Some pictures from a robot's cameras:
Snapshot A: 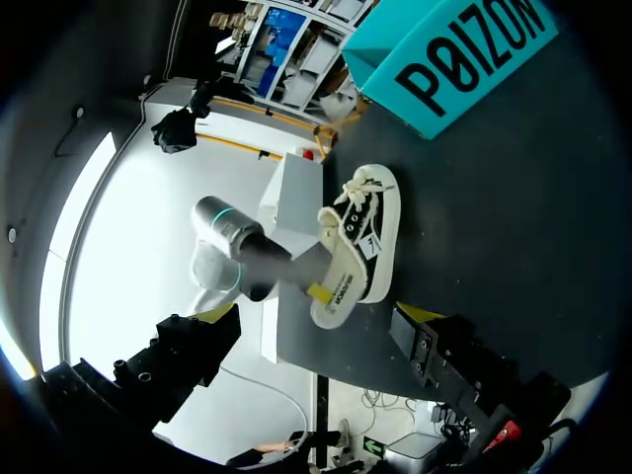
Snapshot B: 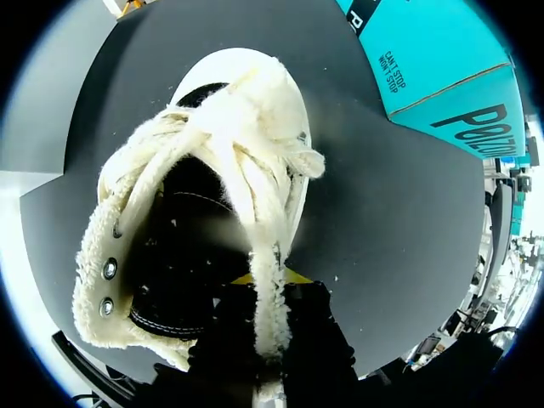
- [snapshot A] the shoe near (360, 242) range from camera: 318 millimetres
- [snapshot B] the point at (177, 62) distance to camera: 117 millimetres
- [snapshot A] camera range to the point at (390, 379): 259 millimetres
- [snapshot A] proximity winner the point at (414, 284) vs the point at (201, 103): The point at (414, 284)
